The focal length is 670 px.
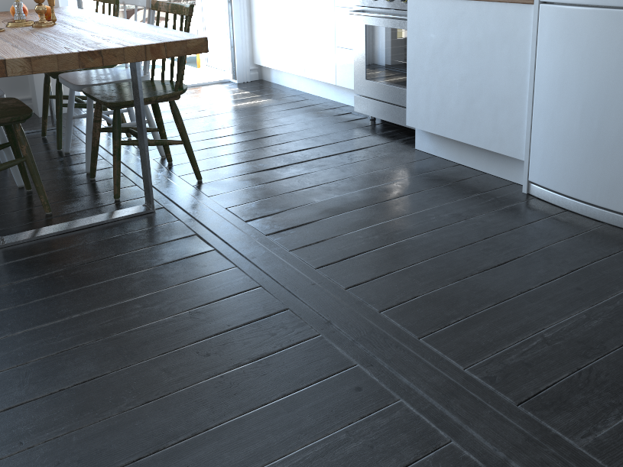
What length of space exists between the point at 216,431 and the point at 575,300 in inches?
45.1

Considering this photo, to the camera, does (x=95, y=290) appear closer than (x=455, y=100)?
Yes

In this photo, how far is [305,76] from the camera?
4.81m

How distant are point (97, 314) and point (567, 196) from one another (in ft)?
6.03

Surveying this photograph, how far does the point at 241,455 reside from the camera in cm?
153

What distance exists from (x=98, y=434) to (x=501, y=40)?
2.17 metres

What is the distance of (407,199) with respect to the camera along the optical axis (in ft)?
9.46

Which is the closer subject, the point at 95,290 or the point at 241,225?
the point at 95,290

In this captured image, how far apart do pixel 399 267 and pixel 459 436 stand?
0.83 meters

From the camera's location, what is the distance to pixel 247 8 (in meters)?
5.23

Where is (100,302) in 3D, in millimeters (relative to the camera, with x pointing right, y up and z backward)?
(-661, -212, -2166)

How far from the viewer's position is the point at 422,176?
315 centimetres

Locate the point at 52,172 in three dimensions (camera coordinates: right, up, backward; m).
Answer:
(-1.30, 0.31, -3.38)

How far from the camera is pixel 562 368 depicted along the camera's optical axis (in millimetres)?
1775

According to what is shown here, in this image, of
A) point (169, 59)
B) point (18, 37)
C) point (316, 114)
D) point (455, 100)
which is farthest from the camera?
point (169, 59)

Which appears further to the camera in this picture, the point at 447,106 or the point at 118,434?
the point at 447,106

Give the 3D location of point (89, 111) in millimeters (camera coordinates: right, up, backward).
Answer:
(-1091, 600, -3275)

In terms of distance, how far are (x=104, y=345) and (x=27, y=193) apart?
1459 millimetres

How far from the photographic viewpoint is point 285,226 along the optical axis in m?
2.66

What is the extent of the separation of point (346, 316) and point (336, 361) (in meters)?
0.22

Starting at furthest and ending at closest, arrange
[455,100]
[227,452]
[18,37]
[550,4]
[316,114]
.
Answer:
[316,114] → [455,100] → [18,37] → [550,4] → [227,452]

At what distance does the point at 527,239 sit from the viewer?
2481 mm

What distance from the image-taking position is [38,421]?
1.66m
